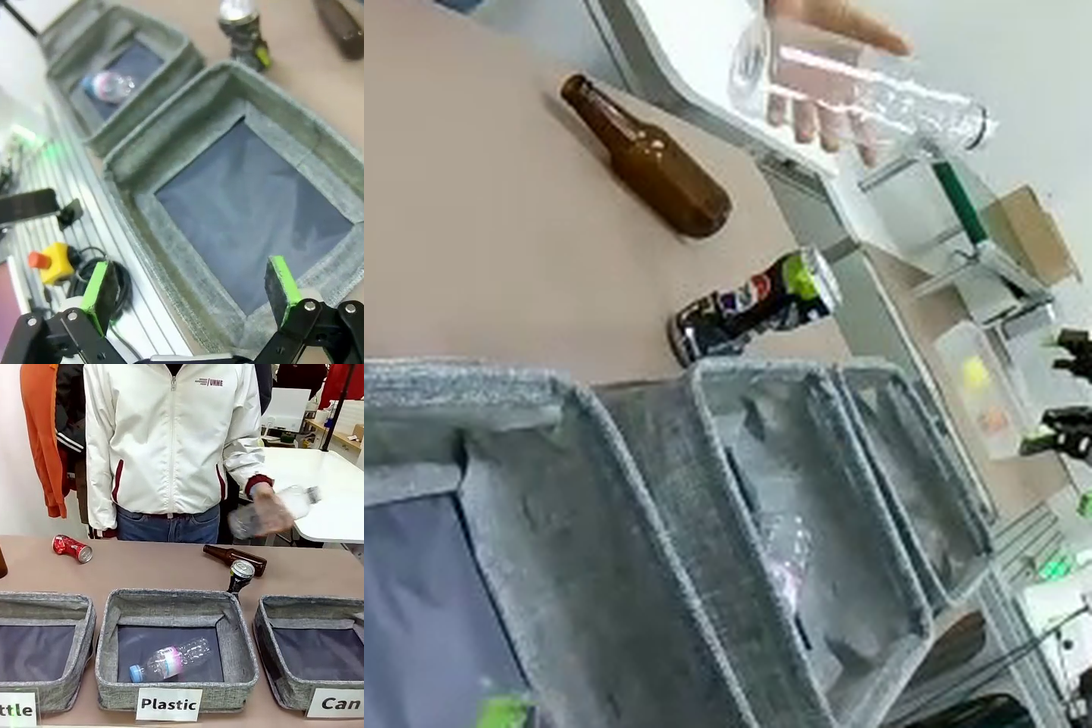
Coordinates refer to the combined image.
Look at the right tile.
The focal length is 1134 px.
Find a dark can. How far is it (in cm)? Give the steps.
Pixel: (756, 304)
Edge pixels: (672, 340), (831, 275)
Apparent size = √((831 − 672)² + (340 − 275)²) = 172 px
Real size ≈ 13.1 cm
Distance = focal length × real size / apparent size = 1134 × 13.1 / 172 = 86.4 cm
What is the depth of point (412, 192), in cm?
64.9
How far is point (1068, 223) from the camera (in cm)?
361.3
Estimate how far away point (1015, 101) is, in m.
3.709
